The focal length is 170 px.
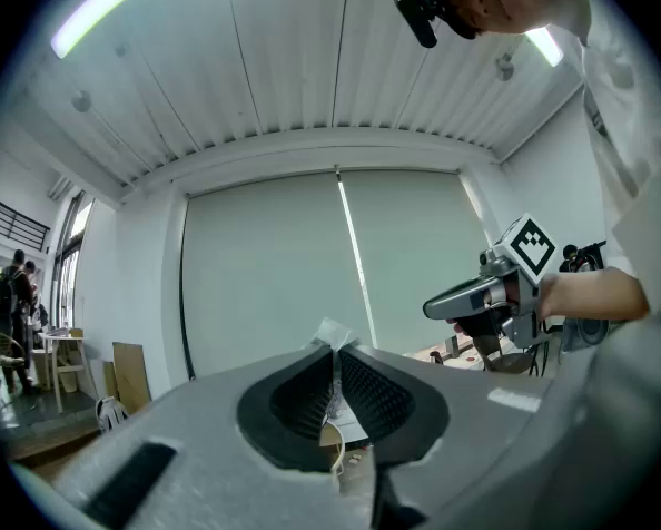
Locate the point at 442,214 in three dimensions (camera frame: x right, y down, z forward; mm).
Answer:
(1270, -578, 1662)

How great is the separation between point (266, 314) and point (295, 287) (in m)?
0.34

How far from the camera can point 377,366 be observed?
0.08 metres

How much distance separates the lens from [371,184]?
5.493 ft

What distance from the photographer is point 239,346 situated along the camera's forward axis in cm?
127.2

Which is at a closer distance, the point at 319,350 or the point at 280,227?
the point at 319,350

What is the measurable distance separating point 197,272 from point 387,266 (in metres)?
1.83

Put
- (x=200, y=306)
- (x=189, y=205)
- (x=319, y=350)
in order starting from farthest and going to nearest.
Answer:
(x=189, y=205), (x=200, y=306), (x=319, y=350)

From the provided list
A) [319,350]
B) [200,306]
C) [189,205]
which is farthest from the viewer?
[189,205]

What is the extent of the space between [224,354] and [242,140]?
209.4 cm

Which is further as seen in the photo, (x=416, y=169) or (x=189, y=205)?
(x=416, y=169)

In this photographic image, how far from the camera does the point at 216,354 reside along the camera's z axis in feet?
4.10

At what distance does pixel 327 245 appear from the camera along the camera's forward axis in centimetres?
148.8

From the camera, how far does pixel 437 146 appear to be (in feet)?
5.10

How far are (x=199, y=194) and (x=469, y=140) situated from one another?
354.6cm

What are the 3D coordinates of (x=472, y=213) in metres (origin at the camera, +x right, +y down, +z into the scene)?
(1.809, -0.664, 1.716)

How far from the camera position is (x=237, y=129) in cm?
129.3

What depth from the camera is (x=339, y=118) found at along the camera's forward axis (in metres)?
1.42

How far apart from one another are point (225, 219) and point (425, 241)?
2045 mm

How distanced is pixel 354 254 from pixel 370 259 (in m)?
0.15

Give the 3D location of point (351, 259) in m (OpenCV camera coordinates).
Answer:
(0.182, -0.045, 1.471)

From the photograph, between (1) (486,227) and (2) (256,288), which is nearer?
(2) (256,288)

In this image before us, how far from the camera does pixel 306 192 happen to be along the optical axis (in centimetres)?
160.0
